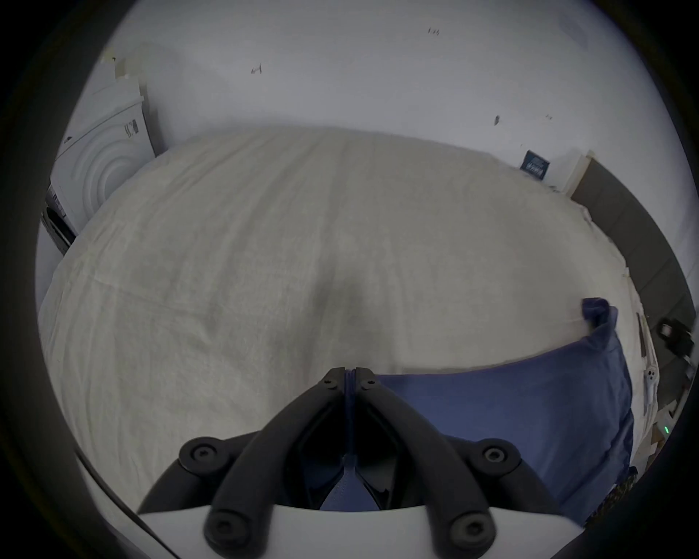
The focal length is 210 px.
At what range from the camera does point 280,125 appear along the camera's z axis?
2.212 ft

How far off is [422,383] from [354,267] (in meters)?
0.13

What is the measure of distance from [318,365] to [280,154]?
456mm

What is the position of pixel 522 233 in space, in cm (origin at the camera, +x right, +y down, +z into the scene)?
(33.1, -9.1, 30.0)

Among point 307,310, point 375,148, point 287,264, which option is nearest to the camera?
point 307,310

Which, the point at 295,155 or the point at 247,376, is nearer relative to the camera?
the point at 247,376

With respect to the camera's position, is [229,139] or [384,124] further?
[384,124]

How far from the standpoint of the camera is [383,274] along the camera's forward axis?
214mm

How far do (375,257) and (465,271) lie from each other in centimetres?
11.3

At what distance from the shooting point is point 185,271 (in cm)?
19.7

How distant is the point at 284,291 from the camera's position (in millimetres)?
194

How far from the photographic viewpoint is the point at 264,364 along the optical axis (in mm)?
153

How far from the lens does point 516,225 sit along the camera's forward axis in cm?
31.3

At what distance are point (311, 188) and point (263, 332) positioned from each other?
0.778 feet

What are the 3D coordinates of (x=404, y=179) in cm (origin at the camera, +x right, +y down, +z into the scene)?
(10.3, -19.0, 35.2)

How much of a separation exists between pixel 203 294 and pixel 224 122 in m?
0.95

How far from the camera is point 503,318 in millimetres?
193

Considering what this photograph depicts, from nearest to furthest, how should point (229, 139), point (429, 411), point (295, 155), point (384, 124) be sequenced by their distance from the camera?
point (429, 411)
point (295, 155)
point (229, 139)
point (384, 124)

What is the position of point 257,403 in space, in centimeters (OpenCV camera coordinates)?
(-7.4, 9.8, 13.5)

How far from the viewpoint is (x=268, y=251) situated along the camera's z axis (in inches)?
8.72

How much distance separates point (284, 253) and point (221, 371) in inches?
5.42

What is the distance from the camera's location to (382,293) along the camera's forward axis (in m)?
0.20
